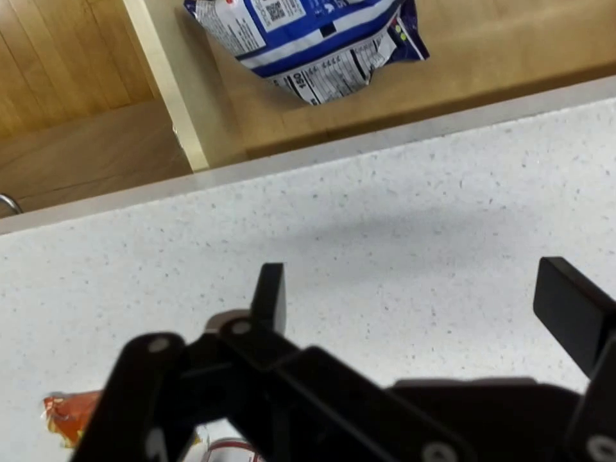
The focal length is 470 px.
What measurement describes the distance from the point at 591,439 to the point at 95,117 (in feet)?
3.551

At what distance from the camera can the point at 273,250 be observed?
27.5cm

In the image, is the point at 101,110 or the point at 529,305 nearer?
the point at 529,305

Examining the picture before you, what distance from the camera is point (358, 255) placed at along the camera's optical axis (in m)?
0.270

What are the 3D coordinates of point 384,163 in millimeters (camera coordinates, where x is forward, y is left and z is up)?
(243, -40, 35)

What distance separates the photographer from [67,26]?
1.058 m

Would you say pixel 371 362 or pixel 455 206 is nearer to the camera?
pixel 455 206

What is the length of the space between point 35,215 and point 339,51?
8.80 inches

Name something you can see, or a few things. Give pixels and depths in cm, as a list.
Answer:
- speckled white countertop (101, 289): 30.1 cm

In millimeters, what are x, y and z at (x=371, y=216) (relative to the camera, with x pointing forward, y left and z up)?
(258, -35, 8)

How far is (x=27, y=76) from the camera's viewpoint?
1.123 metres

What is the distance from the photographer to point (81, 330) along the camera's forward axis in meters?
0.319

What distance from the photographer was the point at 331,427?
0.081 m

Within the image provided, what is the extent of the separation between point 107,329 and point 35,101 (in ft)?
3.442

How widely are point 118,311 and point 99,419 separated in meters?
0.235

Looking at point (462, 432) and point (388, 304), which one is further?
point (388, 304)

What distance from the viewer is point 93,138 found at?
0.744 m

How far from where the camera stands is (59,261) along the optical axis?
29.4 centimetres
